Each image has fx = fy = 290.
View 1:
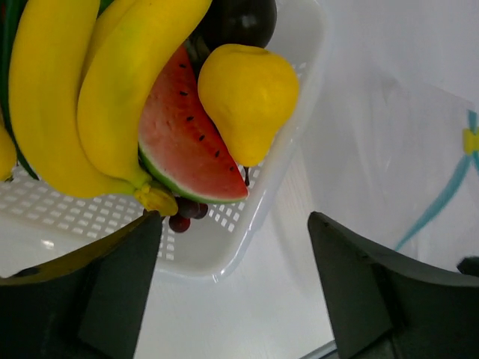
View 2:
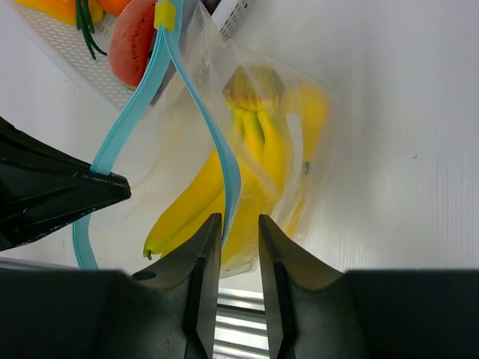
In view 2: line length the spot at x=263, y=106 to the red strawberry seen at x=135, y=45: 22.7 centimetres.
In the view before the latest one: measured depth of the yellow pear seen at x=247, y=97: 19.7 centimetres.
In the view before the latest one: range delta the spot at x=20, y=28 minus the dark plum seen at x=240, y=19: -6.0 centimetres.
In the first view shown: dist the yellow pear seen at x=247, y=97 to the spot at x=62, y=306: 16.3 centimetres.
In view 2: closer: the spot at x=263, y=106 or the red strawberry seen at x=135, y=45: The spot at x=263, y=106.
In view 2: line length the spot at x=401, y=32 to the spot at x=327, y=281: 36.2 centimetres.
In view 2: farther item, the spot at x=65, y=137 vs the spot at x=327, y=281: The spot at x=65, y=137.
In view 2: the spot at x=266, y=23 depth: 38.0 centimetres.
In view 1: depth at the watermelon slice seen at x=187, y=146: 22.5 centimetres.
